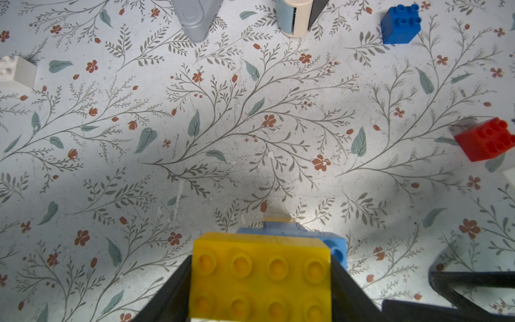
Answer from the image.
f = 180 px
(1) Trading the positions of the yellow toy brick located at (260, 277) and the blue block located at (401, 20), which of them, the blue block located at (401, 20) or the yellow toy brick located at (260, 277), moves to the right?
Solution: the yellow toy brick
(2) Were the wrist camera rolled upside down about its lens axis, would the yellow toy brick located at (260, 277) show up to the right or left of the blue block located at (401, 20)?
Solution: right
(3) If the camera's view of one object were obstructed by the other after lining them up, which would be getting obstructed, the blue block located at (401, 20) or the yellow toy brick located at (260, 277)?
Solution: the blue block
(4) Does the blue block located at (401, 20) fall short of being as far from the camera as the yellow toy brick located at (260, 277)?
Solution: no
